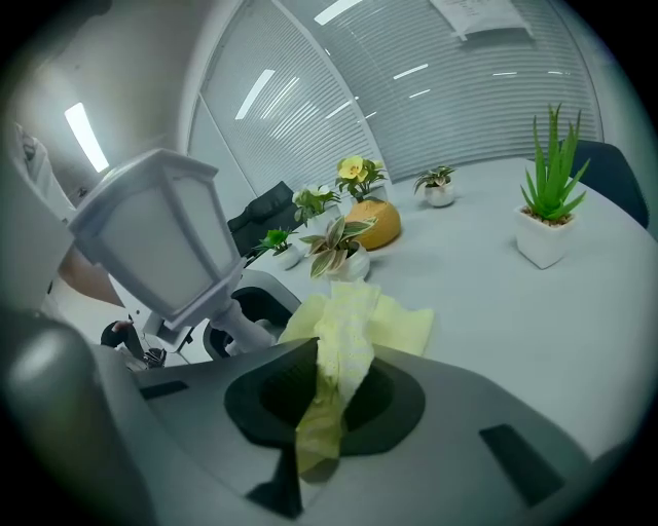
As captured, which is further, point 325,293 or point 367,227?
point 325,293

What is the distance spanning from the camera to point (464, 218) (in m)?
0.195

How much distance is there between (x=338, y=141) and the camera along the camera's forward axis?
2.163 ft

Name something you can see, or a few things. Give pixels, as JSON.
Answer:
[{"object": "pale yellow cloth", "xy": [345, 329]}, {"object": "lamp", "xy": [159, 241]}]

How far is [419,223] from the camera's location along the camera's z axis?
9.70 inches

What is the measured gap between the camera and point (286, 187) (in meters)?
0.894

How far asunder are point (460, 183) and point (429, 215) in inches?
8.26

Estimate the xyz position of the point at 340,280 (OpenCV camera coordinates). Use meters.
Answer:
(0.015, 0.022, 0.175)

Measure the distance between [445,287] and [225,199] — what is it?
7.256 feet

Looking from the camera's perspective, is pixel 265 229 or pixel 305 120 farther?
pixel 265 229

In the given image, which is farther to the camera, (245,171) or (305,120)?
(245,171)

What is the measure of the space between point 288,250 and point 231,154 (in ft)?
4.723

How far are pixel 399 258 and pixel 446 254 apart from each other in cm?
6.1

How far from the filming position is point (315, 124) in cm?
65.2

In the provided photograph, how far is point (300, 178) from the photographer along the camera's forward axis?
92.3cm

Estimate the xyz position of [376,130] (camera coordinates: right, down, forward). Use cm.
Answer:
(21.8, -58.1, 55.0)

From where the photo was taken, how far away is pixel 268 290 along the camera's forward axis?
0.152 metres

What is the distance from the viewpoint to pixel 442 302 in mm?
119
